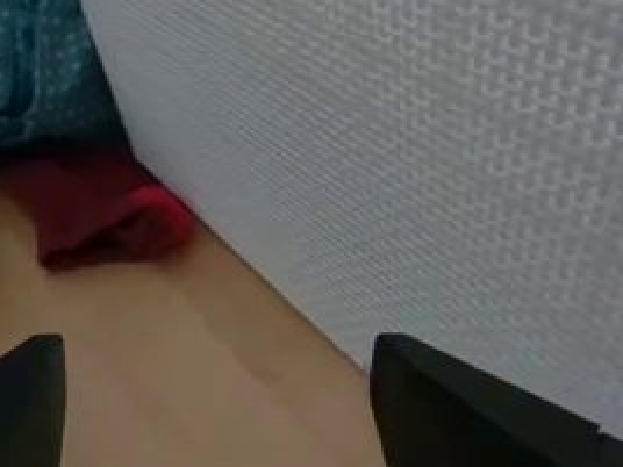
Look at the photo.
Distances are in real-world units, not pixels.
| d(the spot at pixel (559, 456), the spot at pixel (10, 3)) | 15 in |
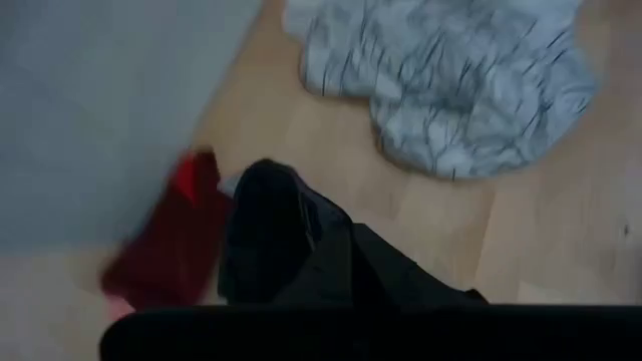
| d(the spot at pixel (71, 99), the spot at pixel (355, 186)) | 11 in |
